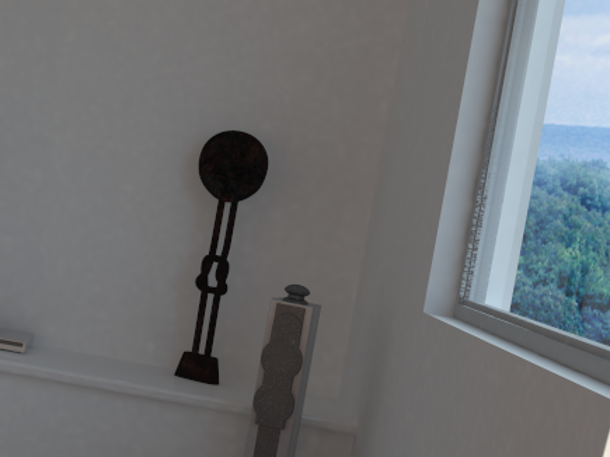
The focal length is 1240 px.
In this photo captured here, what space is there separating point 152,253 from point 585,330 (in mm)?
2954

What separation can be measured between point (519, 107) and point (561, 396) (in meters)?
1.48

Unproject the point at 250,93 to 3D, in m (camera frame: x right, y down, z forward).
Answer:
(-0.25, -0.63, 5.77)

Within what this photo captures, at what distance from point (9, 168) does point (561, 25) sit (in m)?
2.85

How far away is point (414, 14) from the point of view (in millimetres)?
5607

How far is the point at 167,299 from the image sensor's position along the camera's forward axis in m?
5.76

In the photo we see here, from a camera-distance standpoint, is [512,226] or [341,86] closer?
[512,226]

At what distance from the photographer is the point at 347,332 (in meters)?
5.84

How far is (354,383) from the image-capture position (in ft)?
18.0

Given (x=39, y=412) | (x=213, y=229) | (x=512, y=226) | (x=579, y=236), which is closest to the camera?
(x=579, y=236)

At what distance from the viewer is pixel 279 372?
486 cm

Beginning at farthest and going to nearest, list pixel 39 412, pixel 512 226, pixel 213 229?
pixel 213 229, pixel 39 412, pixel 512 226

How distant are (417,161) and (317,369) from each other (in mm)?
1336

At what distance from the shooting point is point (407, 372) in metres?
4.43

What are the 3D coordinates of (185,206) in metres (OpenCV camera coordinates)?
(-0.55, -0.10, 5.75)

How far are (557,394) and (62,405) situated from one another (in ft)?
9.13

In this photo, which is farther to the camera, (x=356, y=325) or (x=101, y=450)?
(x=356, y=325)

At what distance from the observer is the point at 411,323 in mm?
4511

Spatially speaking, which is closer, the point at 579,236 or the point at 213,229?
the point at 579,236

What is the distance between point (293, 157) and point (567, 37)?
2.25 m

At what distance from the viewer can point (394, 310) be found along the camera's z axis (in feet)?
15.9

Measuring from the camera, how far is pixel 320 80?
19.0 ft

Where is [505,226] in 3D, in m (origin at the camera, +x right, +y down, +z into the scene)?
(0.62, -0.01, 4.01)
